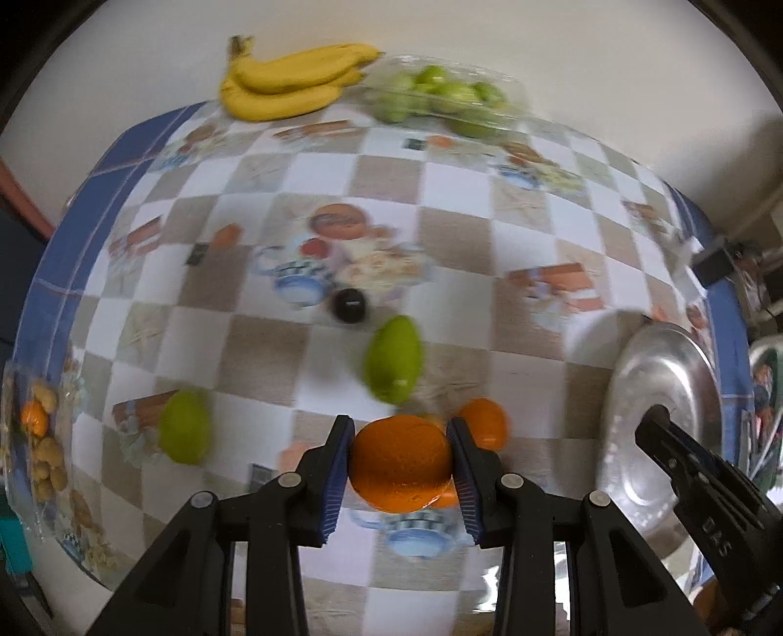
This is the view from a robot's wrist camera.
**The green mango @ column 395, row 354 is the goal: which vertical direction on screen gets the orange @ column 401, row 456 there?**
up

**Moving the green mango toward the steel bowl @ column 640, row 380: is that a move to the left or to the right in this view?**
right

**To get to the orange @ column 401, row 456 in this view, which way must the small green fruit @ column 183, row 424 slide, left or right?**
right

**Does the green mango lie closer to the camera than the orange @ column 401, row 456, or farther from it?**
farther

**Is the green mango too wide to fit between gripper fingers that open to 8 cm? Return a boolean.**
false

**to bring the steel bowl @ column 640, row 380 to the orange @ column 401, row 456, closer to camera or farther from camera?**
closer

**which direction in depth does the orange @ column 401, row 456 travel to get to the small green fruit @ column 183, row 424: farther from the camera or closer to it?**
farther

